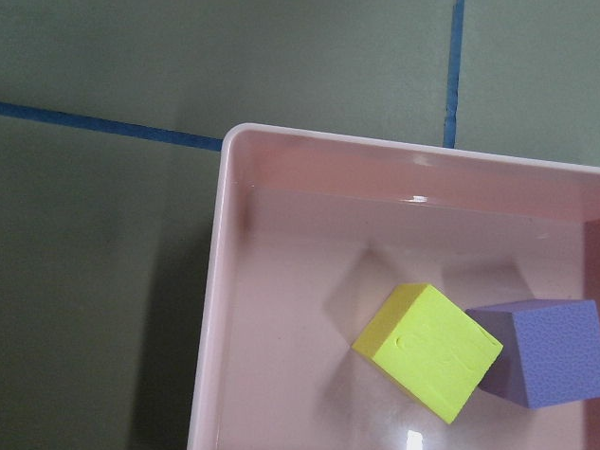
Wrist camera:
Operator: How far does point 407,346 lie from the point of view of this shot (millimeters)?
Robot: 274 millimeters
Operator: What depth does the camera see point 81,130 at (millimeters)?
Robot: 335 millimeters
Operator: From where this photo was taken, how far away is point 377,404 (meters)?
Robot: 0.326 meters
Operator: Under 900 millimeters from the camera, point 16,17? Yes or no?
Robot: Yes
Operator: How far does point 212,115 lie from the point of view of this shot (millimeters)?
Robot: 347 millimeters
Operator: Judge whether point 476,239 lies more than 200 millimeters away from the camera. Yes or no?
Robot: Yes
